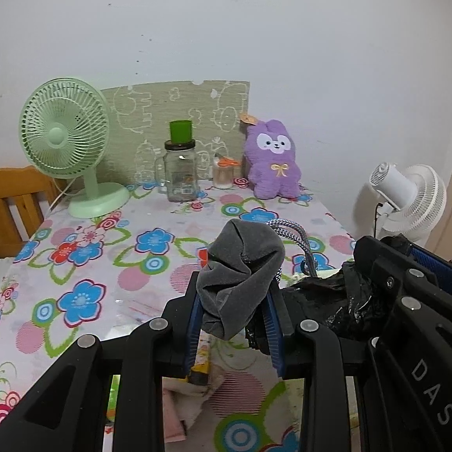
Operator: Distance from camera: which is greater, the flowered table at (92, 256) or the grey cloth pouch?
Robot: the flowered table
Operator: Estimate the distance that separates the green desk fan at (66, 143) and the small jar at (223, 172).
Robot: 38.0 centimetres
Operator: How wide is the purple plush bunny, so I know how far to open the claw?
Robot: 11.6 centimetres
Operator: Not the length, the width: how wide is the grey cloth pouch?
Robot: 2.9 centimetres
